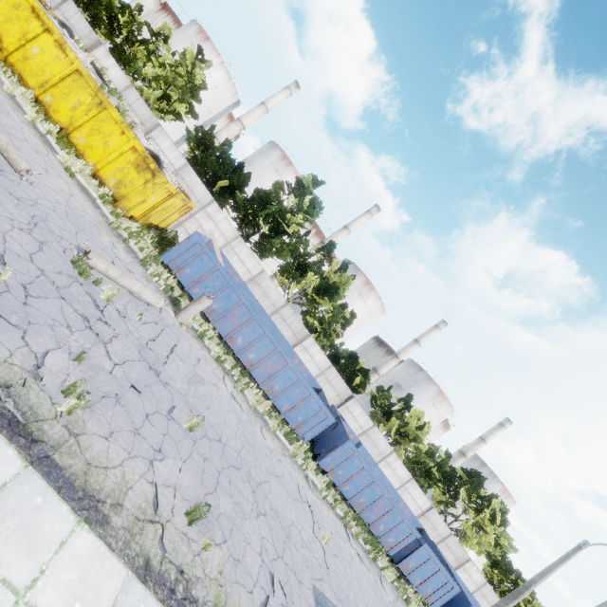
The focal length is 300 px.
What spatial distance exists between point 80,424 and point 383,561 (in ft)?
58.9

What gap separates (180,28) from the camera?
47.7 meters

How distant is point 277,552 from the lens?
7766 mm

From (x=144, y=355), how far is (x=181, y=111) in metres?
21.0

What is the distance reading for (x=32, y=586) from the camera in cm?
324

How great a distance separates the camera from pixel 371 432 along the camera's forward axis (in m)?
23.7

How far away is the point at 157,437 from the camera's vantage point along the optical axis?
21.3ft

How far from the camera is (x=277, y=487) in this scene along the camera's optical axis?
33.4 feet

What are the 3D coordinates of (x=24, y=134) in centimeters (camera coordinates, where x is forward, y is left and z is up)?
(1009, 928, 563)

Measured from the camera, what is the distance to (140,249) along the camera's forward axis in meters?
12.8

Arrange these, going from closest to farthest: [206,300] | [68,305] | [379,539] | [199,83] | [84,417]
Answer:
[84,417], [68,305], [206,300], [379,539], [199,83]

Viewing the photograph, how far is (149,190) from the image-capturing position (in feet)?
44.3

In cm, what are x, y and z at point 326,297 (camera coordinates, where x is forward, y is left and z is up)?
(2362, -181, 48)

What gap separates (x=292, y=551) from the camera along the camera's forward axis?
8.46 m

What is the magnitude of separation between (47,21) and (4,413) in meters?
16.9

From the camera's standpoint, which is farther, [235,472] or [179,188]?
[179,188]

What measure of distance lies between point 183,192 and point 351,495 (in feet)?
64.9

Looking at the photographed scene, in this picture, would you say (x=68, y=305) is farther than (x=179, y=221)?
No

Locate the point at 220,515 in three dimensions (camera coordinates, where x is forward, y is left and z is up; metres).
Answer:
(6.70, 1.83, -4.68)

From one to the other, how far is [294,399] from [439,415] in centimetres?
5172

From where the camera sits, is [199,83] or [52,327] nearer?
[52,327]

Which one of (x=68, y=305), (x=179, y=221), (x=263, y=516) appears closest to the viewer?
(x=68, y=305)

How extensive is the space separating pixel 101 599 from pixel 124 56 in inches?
1099
